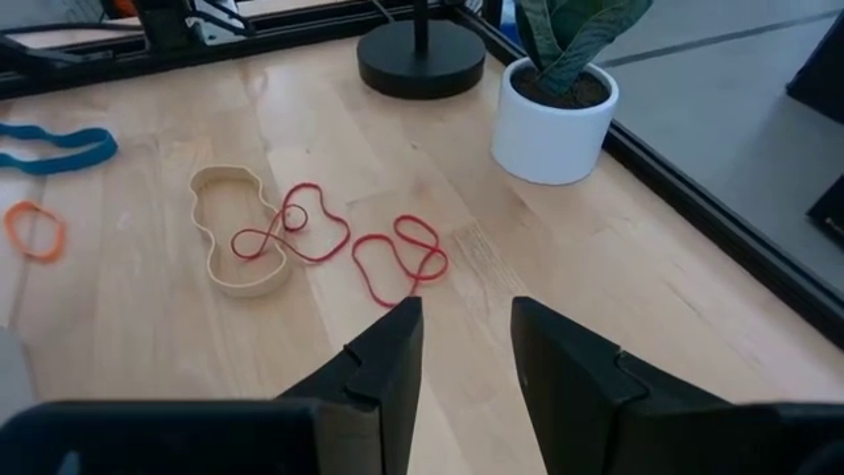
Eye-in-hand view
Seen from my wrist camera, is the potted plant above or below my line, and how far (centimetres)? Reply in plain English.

Looks like 4.3 cm up.

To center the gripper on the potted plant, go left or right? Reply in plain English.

Confirmed: right.

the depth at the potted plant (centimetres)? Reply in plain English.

About 35.4 cm.

